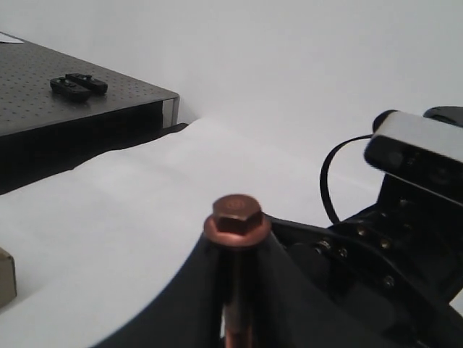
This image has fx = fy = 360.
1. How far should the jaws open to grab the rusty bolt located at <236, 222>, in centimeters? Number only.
1.8
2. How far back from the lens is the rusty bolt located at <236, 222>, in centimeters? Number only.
9.3
